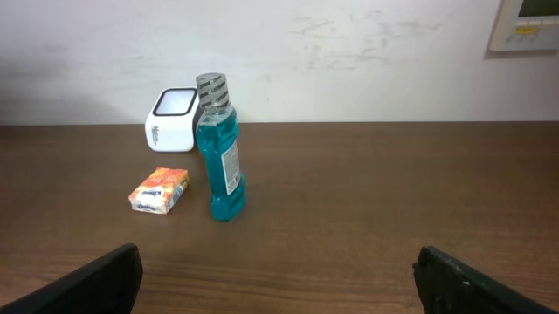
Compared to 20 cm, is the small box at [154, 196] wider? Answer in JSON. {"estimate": false}
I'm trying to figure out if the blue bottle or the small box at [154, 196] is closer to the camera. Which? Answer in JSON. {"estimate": "blue bottle"}
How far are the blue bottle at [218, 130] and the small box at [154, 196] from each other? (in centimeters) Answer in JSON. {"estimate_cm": 15.2}
